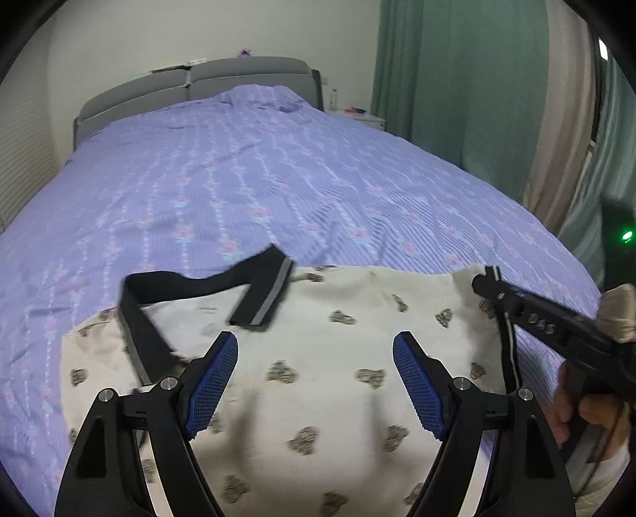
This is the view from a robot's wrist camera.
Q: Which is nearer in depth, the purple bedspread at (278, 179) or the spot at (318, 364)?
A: spot at (318, 364)
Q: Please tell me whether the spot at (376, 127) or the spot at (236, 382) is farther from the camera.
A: spot at (376, 127)
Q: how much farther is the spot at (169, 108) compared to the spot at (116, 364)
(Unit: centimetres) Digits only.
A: 88
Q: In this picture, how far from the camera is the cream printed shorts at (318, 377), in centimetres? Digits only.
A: 17
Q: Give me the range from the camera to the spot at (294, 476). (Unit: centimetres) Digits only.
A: 12
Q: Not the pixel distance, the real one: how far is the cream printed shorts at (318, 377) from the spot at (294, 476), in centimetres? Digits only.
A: 8
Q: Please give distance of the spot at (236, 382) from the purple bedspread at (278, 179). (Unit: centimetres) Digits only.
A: 32
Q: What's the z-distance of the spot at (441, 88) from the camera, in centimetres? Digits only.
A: 108
